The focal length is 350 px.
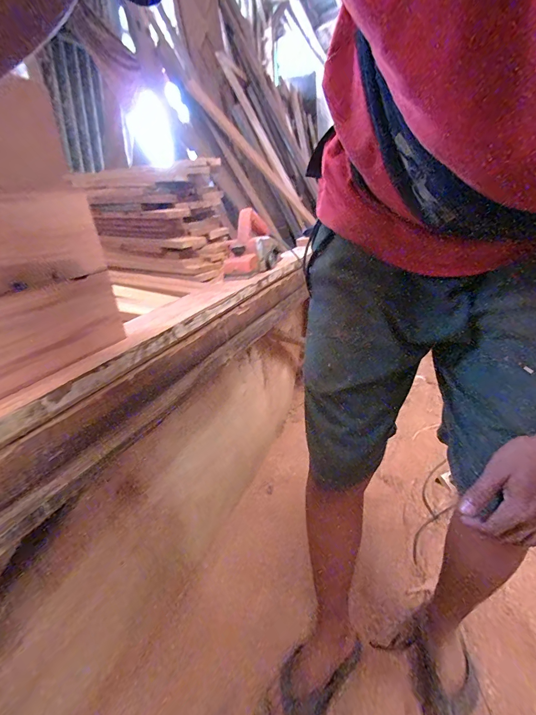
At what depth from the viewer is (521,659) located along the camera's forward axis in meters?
0.700

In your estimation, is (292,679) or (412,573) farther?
(412,573)

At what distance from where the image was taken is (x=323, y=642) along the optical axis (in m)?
0.738

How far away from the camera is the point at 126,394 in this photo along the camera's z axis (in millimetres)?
503

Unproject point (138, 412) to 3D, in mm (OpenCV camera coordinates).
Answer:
(-198, 83, 530)

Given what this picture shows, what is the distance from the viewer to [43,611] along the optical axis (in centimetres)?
60.8

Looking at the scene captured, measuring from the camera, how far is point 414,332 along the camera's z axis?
0.471 metres

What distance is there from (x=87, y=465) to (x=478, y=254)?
1.855ft

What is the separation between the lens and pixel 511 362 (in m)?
0.419

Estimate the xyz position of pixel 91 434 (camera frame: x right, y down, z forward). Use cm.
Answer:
(-23.1, 10.1, 45.5)

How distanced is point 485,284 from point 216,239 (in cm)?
114.6

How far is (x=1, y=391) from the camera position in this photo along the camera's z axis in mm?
385

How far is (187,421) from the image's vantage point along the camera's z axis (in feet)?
2.793

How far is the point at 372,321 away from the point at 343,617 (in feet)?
2.259

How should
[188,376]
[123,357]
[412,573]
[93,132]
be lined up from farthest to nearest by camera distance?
[93,132], [412,573], [188,376], [123,357]

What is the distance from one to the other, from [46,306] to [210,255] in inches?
38.04

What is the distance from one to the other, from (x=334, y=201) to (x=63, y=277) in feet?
1.249

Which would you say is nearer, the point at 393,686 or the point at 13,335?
the point at 13,335

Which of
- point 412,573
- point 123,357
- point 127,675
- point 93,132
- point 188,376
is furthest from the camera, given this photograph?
point 93,132

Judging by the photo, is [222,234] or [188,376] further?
[222,234]

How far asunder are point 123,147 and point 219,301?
7.595 ft

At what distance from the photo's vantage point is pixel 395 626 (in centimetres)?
79.1

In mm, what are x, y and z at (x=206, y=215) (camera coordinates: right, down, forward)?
(-250, -576, 1414)
